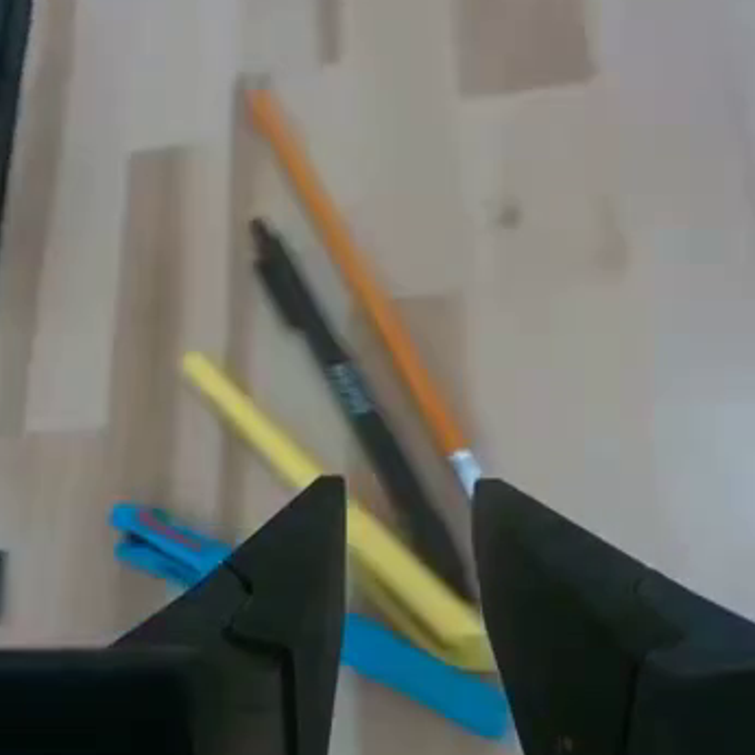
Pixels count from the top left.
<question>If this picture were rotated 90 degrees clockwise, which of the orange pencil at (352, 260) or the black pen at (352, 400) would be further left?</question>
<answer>The black pen</answer>
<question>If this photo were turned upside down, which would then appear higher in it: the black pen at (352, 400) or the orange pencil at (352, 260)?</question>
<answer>The black pen</answer>
